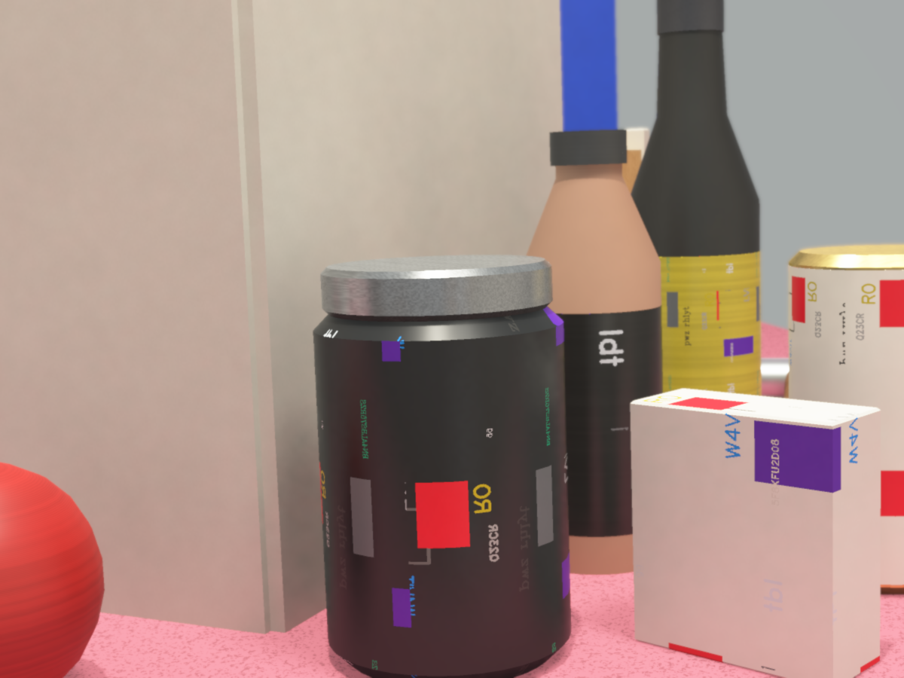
How far is the bottle at pixel x=600, y=335 beyond the box at pixel x=758, y=531 as seen from the camera?
[a] 4.0 inches [b] 11.6 inches [c] 6.8 inches [d] 19.7 inches
a
Need the closer of pixel x=619, y=407 and the jar at pixel x=443, y=465 to the camera.
[a] the jar at pixel x=443, y=465 [b] pixel x=619, y=407
a
What's the z-distance of pixel x=456, y=362 from the camera?
[a] 15.8 inches [b] 31.7 inches [c] 7.8 inches
a
Pixel x=783, y=353 or pixel x=379, y=573, farther from camera?
[a] pixel x=783, y=353 [b] pixel x=379, y=573
a
Say how far the jar at pixel x=443, y=465 is from the box at pixel x=758, y=531.
[a] 3.9 inches [b] 7.5 inches
a
Is pixel x=293, y=526 nearer to the point the photo was taken from than pixel x=718, y=300?
[a] Yes [b] No
a
